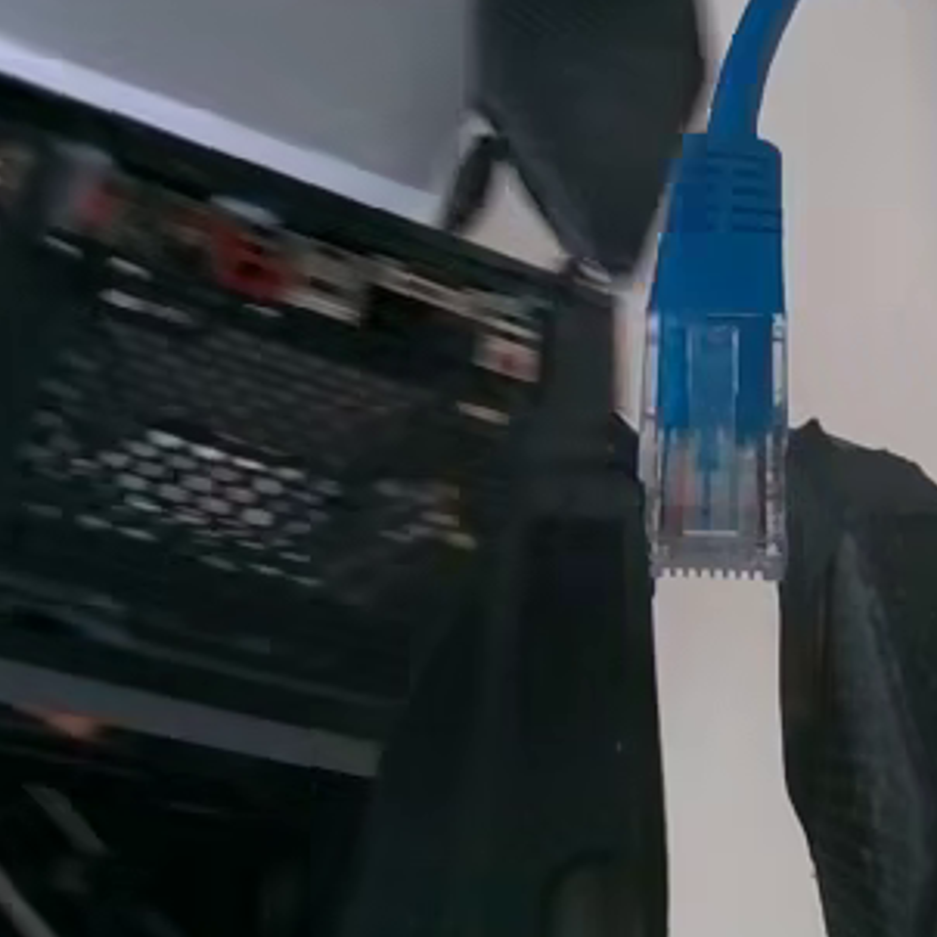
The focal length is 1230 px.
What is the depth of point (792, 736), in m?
0.08
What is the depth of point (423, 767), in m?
0.06
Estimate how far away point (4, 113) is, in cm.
36.1
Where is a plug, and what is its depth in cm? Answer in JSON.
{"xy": [715, 364], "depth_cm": 8.8}
